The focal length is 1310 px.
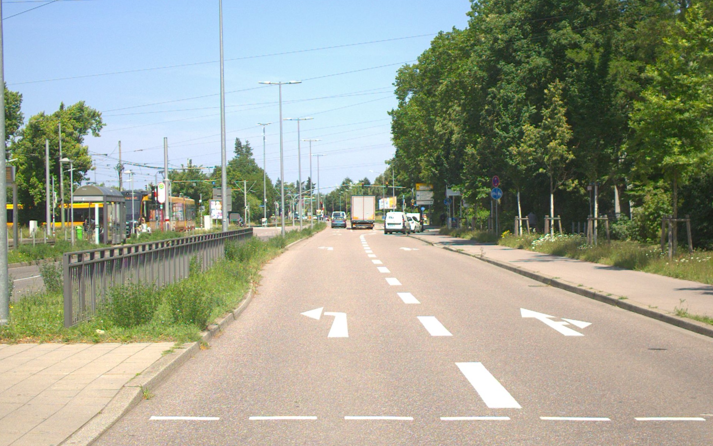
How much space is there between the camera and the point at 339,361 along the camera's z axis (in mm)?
13371

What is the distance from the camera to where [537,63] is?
191ft

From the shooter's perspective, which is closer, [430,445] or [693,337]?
[430,445]

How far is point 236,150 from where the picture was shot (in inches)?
1629

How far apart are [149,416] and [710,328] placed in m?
8.90

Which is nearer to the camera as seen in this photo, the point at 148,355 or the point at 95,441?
the point at 95,441

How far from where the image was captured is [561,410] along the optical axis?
10.1 metres

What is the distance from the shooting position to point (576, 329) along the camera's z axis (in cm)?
1708

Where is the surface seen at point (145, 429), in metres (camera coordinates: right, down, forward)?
(-1.48, 1.44, 9.17)

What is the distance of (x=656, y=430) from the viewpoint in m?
9.28

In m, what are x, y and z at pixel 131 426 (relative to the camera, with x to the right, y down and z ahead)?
(-1.60, 1.44, 9.28)

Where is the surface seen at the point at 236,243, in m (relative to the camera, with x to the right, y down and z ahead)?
(-3.17, 0.54, 34.35)

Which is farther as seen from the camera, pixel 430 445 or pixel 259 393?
pixel 259 393

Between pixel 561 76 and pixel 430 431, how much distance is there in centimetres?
5086

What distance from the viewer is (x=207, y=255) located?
87.7 ft

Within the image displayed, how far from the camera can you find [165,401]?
34.5 feet

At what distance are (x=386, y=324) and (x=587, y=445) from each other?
931cm

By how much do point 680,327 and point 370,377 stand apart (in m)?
6.94

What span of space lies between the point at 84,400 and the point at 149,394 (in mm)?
542

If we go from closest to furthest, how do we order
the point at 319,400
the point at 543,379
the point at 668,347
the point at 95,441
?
1. the point at 95,441
2. the point at 319,400
3. the point at 543,379
4. the point at 668,347

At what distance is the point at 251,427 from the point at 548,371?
426cm

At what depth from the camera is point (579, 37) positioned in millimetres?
57468

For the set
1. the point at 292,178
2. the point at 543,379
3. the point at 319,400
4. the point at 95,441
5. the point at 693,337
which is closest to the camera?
the point at 95,441
